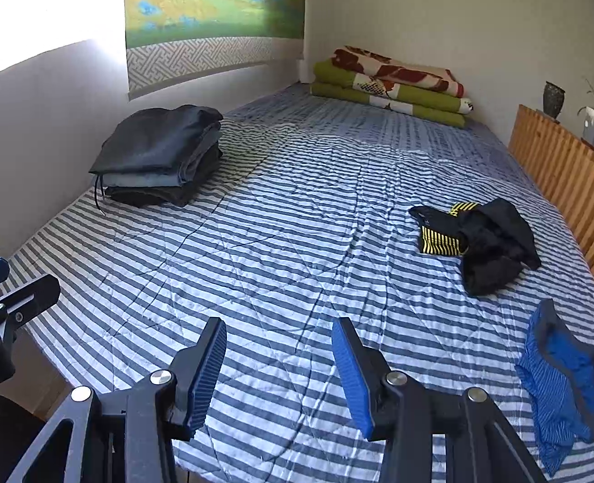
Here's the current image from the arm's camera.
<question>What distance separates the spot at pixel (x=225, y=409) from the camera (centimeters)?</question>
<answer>27.0</answer>
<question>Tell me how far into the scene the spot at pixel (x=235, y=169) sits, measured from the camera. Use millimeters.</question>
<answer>701</answer>
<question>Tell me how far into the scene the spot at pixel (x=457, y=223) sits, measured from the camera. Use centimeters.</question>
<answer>48.2</answer>
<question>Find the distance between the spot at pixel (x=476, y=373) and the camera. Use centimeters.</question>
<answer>29.9</answer>
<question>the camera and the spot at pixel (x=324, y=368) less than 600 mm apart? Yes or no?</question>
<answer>Yes</answer>
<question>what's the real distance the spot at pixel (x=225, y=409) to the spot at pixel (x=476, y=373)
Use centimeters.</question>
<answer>33.2</answer>
